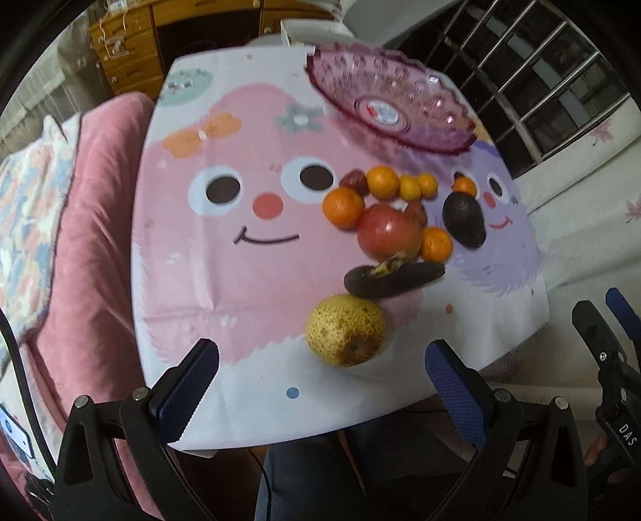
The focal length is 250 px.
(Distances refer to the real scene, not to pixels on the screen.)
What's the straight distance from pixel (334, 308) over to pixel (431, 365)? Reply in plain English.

Somewhere around 111 millimetres.

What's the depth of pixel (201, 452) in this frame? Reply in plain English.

198 millimetres.

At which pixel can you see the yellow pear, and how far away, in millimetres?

(345, 329), 195 millimetres

